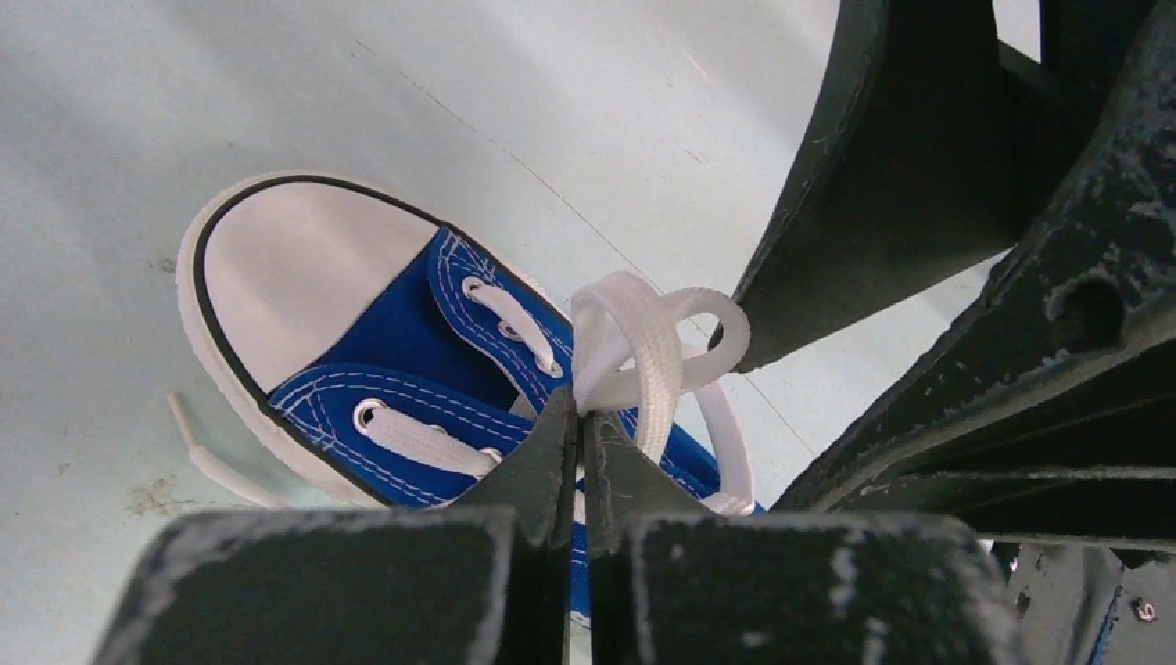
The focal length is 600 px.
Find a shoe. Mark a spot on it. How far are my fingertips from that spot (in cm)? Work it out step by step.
Where the fingertips would meet: pixel (582, 405), depth: about 14.9 cm
Shoe: pixel (386, 349), depth: about 16.1 cm
Ahead = object depth - fingertip depth = 16.1 - 14.9 = 1.2 cm
Right of the fingertips: about -5.3 cm
Down from the fingertips: about -1.3 cm
Distance = sqrt(ahead^2 + right^2 + down^2) = sqrt(1.2^2 + (-5.3)^2 + (-1.3)^2) = 5.6 cm
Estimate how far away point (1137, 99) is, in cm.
6.2
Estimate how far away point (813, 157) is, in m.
0.127
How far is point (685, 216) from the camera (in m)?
0.267
